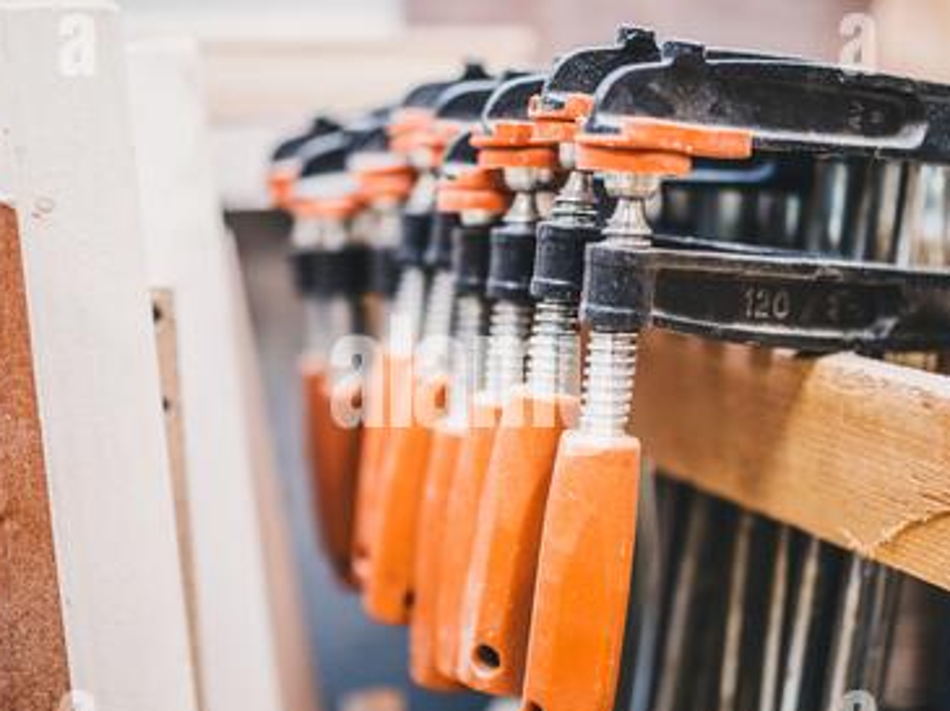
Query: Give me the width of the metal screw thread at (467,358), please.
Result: 12 mm
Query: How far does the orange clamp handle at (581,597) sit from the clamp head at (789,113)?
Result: 187 mm
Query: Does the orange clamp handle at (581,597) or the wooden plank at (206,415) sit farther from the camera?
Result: the wooden plank
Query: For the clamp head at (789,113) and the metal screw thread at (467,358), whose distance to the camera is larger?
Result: the metal screw thread
